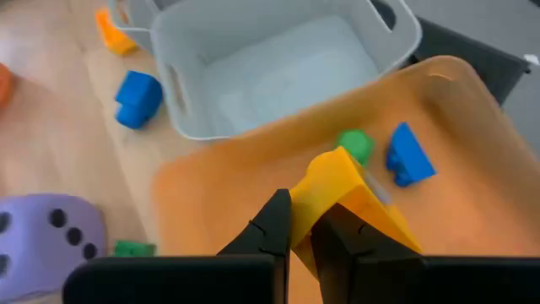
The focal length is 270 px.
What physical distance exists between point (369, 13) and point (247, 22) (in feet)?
0.394

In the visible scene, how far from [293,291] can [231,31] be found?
0.258 metres

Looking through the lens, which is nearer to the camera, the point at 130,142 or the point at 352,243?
the point at 352,243

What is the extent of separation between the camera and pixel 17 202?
0.719 feet

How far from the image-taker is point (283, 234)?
0.067m

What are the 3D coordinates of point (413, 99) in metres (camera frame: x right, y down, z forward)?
(0.133, -0.051, 0.253)

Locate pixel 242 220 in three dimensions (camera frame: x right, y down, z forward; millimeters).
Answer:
(-27, 63, 257)

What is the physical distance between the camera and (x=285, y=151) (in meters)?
0.261

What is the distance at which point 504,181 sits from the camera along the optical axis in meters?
0.194

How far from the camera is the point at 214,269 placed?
3.4 cm

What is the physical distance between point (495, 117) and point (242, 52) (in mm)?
244

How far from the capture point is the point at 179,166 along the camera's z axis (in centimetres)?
28.2

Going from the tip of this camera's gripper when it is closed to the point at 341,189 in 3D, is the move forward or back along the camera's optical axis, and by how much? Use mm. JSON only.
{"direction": "back", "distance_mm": 25}

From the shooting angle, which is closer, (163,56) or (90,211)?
(163,56)

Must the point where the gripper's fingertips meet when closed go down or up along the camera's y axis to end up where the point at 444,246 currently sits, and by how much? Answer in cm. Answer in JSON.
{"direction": "down", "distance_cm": 5.6}

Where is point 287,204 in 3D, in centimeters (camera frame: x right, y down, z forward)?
(0.5, 1.6, 8.8)

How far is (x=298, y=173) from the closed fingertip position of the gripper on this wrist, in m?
0.152

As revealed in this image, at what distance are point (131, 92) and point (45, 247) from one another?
161mm

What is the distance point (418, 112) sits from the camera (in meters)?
0.254

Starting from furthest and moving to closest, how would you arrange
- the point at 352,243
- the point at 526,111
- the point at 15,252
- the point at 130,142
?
the point at 130,142
the point at 526,111
the point at 15,252
the point at 352,243

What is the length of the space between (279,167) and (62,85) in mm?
314

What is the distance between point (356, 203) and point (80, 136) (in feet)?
1.154

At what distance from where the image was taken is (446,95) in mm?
224

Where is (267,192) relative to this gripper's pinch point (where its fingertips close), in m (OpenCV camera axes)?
(-0.014, 0.018, 0.152)

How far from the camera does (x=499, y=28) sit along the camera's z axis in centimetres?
27.0

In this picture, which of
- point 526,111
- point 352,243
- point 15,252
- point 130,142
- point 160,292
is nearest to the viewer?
point 160,292
